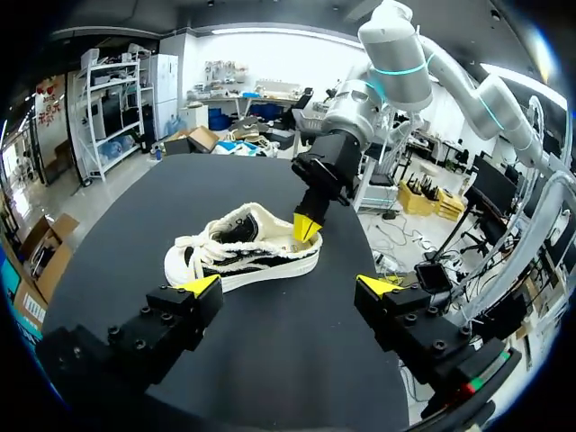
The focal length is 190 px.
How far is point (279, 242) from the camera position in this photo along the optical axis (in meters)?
0.33

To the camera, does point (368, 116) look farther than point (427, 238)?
No

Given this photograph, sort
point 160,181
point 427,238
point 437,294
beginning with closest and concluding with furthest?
point 160,181, point 437,294, point 427,238

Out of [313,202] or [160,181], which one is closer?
[313,202]

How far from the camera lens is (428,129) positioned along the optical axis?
390.1cm

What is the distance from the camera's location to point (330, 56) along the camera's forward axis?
10.855ft

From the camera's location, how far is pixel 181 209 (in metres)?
0.40

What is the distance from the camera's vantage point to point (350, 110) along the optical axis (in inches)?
10.75

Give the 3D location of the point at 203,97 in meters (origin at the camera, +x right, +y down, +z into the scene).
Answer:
(-1.981, -2.613, 3.497)

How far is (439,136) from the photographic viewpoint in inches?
154.45

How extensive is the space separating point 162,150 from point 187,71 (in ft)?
10.93

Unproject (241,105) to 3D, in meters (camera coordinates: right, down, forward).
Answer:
(-1.079, -2.357, 3.704)

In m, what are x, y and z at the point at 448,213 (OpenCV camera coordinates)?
(2.199, 0.039, 1.959)

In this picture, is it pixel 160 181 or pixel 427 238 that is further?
pixel 427 238

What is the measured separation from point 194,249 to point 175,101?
15.069 feet

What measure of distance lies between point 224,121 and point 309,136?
10.953ft

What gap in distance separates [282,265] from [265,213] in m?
0.08

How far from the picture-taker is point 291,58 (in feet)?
11.07

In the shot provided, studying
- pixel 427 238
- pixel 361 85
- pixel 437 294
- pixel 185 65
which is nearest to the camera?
pixel 361 85

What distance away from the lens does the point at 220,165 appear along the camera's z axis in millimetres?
609

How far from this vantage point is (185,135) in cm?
128.2

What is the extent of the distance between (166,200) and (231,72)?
4.63 m

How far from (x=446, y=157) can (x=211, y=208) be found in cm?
649.6
